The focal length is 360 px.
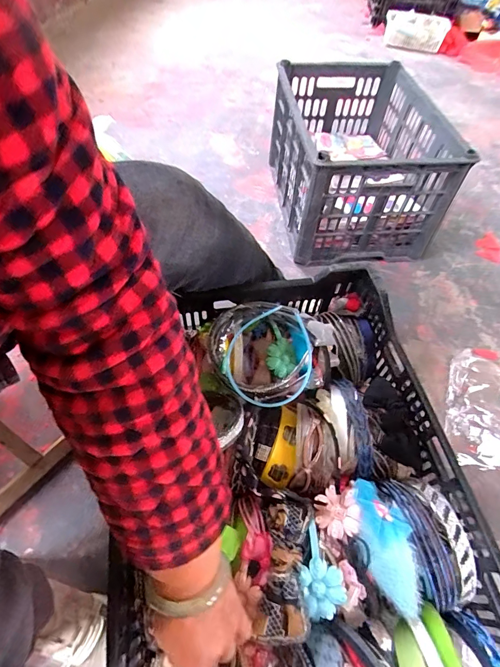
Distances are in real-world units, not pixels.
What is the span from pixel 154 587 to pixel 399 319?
699 mm

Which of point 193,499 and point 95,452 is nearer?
point 95,452

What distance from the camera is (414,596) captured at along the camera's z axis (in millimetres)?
383

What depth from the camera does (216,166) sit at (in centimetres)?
122.3

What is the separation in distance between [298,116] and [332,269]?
49.0 cm

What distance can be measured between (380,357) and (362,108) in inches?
36.21

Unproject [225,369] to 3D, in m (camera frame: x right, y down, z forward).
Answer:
(-0.031, 0.047, 0.469)

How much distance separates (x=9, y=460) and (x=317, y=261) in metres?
0.767

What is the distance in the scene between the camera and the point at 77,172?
170mm

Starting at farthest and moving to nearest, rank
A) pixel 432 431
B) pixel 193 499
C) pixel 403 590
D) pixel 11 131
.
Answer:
pixel 432 431
pixel 403 590
pixel 193 499
pixel 11 131

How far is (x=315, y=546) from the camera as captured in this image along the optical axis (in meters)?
0.408

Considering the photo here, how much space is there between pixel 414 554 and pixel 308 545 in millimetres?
114

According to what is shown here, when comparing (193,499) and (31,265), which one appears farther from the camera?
(193,499)

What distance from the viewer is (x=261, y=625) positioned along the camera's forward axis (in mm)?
368

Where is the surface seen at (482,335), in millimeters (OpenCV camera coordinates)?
(518, 4, 807)

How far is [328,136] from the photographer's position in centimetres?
104.7

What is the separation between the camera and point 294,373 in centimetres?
49.6

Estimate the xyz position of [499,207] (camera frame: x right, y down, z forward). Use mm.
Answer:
(728, -369, 1058)

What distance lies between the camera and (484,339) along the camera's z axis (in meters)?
0.797

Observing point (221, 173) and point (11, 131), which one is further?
point (221, 173)

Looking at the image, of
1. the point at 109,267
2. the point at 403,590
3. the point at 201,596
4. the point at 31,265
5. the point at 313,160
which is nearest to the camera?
the point at 31,265

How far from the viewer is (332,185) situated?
3.020 ft

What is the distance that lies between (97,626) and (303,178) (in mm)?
896
